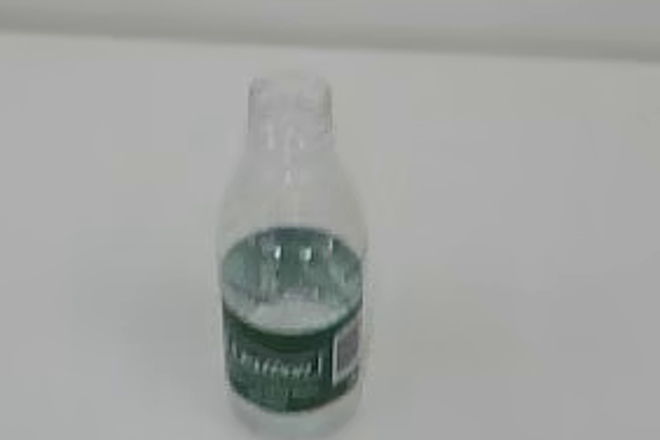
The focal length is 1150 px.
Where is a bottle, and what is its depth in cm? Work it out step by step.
Position in the image: (291, 239)
Edges: (218, 257), (366, 257)
Size in pixels = 366 - 218 = 148 px
True size ≈ 5.6 cm
Distance = focal length * true size / size in pixels = 1150 * 5.6 / 148 = 43.5 cm
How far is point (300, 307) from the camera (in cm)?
43.0
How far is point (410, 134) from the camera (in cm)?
64.4
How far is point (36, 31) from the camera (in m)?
0.76
